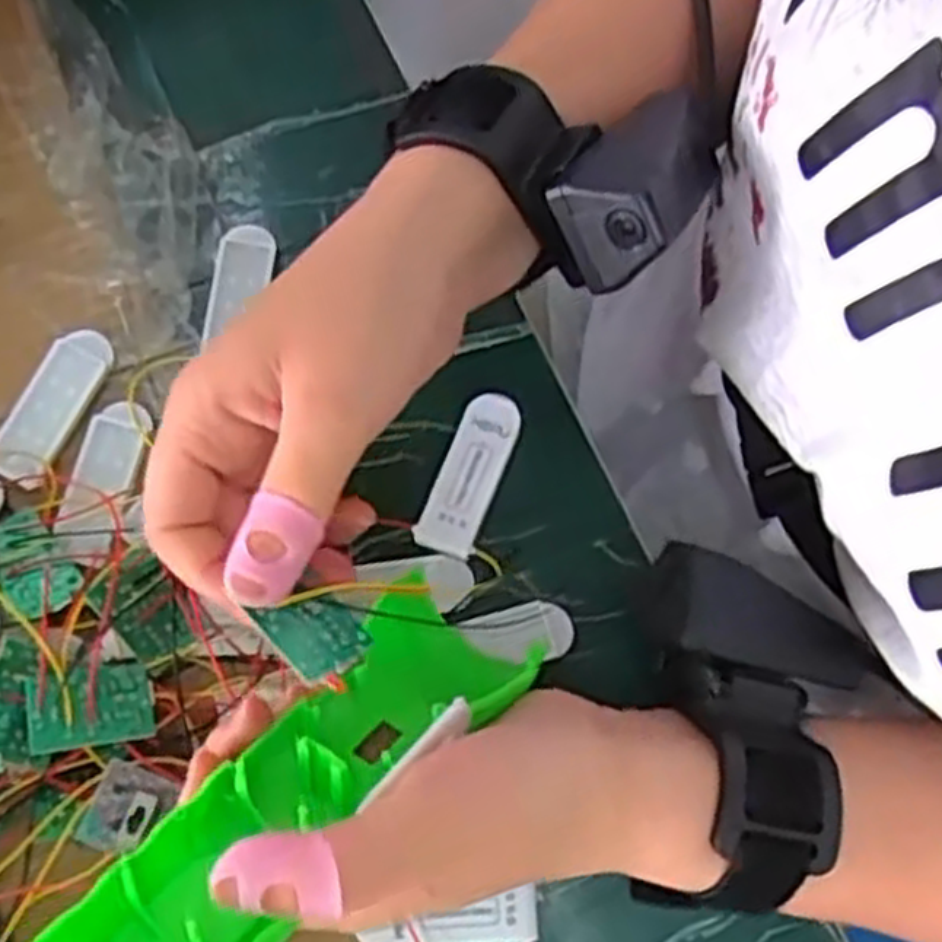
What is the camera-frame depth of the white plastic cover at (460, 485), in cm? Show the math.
Opposite edges: (500, 393), (438, 552)
Real size parallel to the image plane ≈ 6.0 cm
Size in pixels = √((500 - 438)² + (552 - 393)²) = 171 px
Focal length ≈ 1070 px
Distance from the camera = focal length · real size / size in pixels = 1070 · 6.0 / 171 = 37.5 cm
